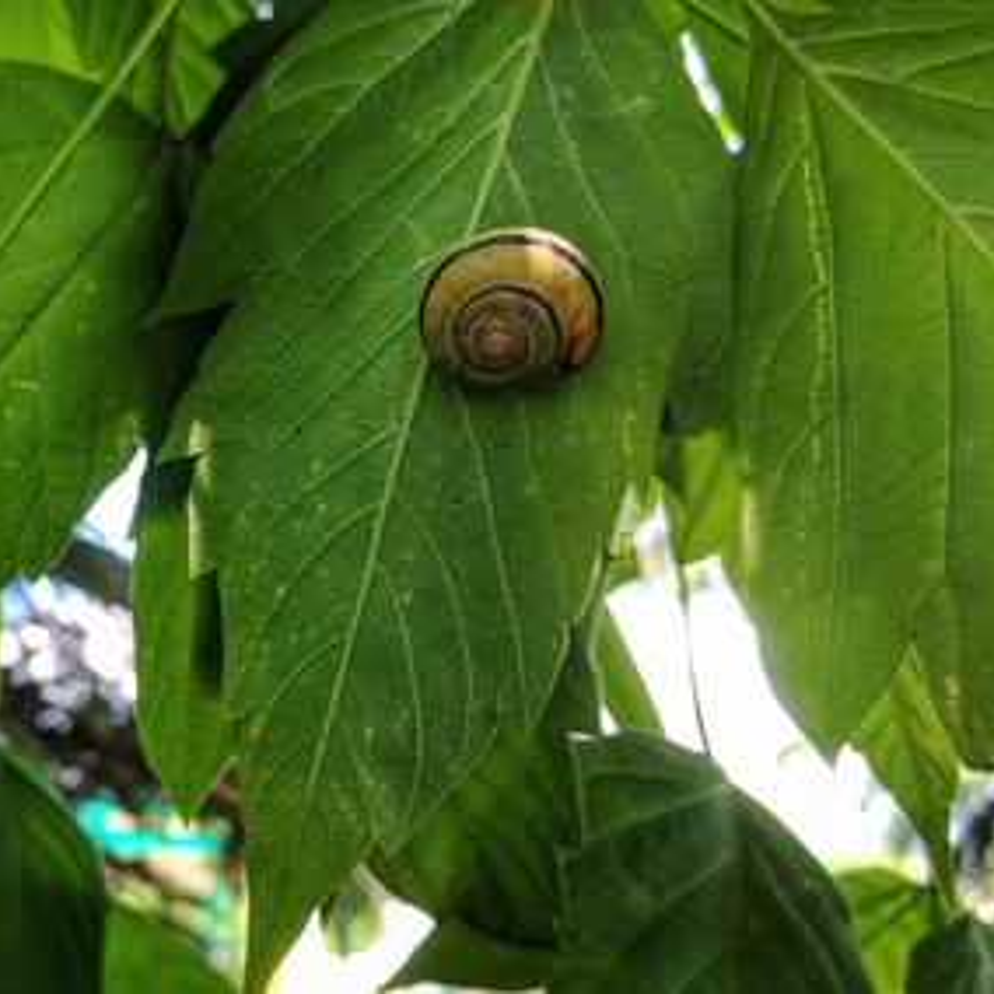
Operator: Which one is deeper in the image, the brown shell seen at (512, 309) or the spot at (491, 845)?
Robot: The spot at (491, 845).
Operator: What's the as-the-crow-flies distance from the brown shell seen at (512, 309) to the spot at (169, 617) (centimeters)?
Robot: 8.6 centimetres.
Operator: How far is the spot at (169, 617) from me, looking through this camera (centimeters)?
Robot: 41.0 centimetres.
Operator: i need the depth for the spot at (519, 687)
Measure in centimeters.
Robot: 35.9 centimetres.
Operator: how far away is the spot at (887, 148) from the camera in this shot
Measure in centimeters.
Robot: 38.6 centimetres.
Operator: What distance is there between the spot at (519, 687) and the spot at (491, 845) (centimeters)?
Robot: 5.6 centimetres.
